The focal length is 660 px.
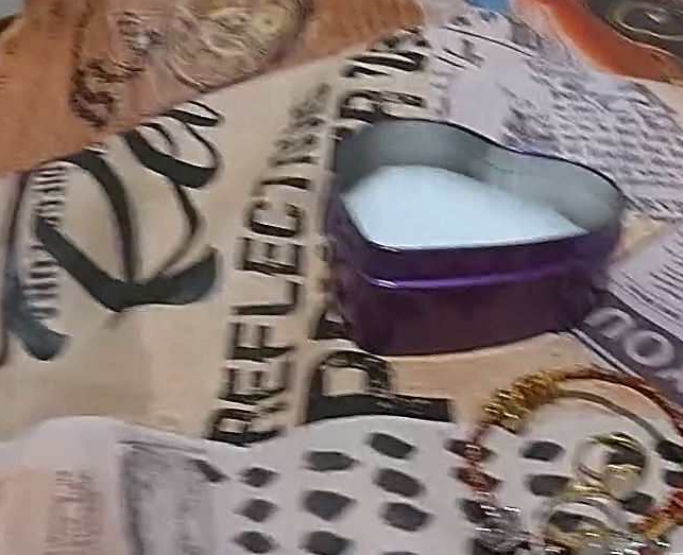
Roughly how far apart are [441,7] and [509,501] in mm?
425

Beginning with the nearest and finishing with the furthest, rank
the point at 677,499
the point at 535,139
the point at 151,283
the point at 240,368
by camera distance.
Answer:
the point at 677,499
the point at 240,368
the point at 151,283
the point at 535,139

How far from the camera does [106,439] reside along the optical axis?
0.533ft

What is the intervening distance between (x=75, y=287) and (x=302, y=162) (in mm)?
101

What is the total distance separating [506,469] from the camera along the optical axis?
15.0 centimetres

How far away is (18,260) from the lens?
0.24 meters

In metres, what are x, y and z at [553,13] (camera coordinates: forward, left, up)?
(0.598, -0.191, 0.273)

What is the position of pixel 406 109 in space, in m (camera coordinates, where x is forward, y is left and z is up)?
(0.294, -0.026, 0.077)

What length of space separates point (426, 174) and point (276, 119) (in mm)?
121

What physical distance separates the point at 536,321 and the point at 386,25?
35.7 cm

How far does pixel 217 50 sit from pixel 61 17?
169mm

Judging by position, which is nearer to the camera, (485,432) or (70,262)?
(485,432)

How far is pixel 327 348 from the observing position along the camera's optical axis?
18.9 centimetres

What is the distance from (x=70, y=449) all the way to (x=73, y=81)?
442mm

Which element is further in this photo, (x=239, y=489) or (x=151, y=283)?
(x=151, y=283)

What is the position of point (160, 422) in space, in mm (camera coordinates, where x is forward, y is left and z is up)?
(174, 51, -37)

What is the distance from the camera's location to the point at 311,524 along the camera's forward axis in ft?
0.45

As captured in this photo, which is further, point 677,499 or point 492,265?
point 492,265

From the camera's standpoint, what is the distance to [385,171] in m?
0.24

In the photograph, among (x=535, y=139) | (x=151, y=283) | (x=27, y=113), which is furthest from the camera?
(x=27, y=113)

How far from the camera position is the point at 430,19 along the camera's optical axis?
1.537 ft

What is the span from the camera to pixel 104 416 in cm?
17.8

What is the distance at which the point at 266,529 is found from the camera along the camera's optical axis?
0.459ft
